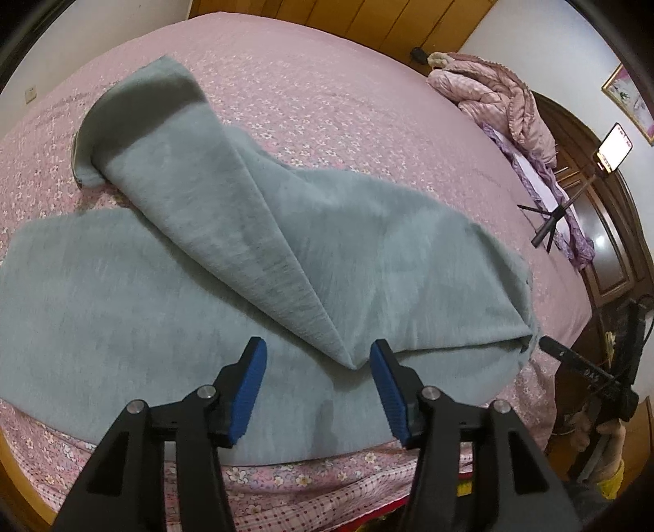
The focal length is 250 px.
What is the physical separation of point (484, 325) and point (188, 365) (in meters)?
0.27

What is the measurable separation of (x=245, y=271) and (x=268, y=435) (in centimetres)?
9.7

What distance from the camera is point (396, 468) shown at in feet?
0.44

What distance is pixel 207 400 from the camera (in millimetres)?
69

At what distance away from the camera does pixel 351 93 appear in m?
0.37

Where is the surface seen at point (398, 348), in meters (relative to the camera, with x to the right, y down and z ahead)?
(0.057, 0.051, 0.169)

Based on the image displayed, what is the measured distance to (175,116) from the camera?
0.486 feet

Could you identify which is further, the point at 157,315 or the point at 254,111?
the point at 254,111

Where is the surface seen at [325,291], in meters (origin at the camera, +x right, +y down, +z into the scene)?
(0.004, 0.009, 0.160)

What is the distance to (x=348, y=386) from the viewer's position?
15.1cm

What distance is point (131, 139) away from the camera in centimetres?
13.6

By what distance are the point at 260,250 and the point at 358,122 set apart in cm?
27.7

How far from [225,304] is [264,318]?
0.081ft

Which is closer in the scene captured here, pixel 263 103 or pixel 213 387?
pixel 213 387

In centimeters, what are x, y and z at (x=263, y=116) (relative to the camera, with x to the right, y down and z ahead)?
(-6.2, -17.9, 23.6)

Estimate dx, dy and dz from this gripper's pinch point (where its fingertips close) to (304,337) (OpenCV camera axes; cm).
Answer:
(-0.8, 0.0, 1.6)

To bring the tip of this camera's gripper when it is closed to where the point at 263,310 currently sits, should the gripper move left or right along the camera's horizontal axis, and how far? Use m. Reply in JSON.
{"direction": "left", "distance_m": 0.032}

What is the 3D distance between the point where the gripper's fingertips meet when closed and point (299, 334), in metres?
0.02

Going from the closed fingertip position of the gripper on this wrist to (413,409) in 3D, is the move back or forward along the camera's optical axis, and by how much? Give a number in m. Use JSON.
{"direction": "back", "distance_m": 0.060}

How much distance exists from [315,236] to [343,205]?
4.0 cm

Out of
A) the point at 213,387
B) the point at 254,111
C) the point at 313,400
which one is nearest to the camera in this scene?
the point at 213,387

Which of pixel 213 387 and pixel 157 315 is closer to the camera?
pixel 213 387

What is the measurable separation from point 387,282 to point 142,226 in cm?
17.8

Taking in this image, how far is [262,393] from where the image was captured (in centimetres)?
13.2

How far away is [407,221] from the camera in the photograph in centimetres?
22.0

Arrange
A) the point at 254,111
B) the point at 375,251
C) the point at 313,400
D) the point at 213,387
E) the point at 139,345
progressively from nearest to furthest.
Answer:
the point at 213,387 → the point at 139,345 → the point at 313,400 → the point at 375,251 → the point at 254,111

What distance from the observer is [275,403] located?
0.13 meters
